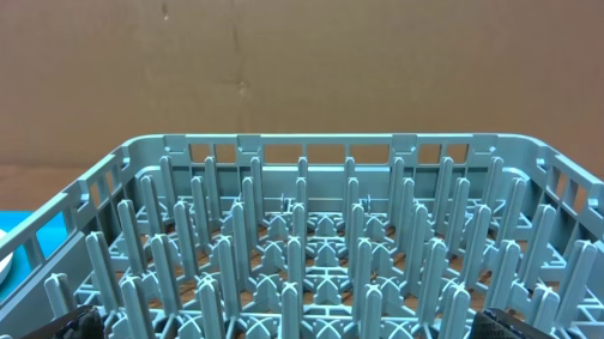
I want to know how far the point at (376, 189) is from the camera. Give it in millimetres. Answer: approx. 487 mm
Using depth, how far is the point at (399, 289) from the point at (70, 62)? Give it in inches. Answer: approx. 23.1 in
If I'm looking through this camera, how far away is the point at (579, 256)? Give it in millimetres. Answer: approx. 296 mm
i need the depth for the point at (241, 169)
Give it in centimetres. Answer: approx. 49.8 cm
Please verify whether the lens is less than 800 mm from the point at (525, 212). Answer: yep
